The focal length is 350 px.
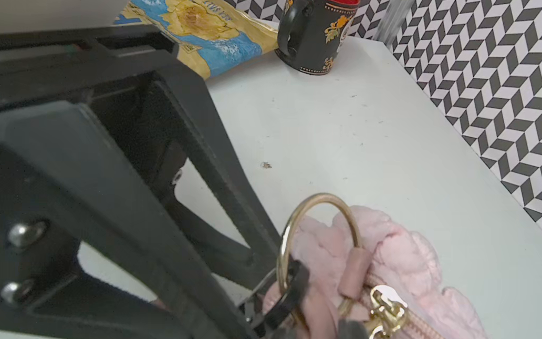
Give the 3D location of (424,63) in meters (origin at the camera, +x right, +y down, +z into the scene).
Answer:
(0.293, -0.188, 0.642)

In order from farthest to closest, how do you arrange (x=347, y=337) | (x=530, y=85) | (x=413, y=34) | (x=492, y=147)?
1. (x=413, y=34)
2. (x=492, y=147)
3. (x=530, y=85)
4. (x=347, y=337)

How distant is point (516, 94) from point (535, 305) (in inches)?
10.79

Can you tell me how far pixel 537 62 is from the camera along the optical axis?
1.542 ft

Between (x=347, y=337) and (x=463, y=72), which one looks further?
(x=463, y=72)

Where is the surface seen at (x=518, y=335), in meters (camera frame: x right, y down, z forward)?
(0.243, 0.150, 0.353)

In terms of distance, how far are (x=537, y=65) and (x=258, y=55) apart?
0.39 m

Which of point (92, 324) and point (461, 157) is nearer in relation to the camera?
point (92, 324)

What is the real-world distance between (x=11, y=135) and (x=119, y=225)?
0.095 feet

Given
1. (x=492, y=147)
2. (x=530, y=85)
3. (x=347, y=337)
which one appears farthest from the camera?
(x=492, y=147)

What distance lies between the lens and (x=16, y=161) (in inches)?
3.08

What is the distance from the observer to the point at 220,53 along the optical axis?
1.412ft

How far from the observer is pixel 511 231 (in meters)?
0.46

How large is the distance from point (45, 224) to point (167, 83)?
0.174ft

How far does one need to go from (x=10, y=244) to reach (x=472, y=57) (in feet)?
2.10

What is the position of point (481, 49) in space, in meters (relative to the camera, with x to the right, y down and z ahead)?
(0.341, -0.182, 0.542)

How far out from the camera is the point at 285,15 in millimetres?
486

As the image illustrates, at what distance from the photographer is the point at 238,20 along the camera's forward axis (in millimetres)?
514

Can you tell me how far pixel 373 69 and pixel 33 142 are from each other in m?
0.64

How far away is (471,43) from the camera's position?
555 millimetres

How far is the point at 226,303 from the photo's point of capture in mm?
102

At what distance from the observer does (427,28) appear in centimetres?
63.1

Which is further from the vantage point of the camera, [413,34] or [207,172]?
[413,34]
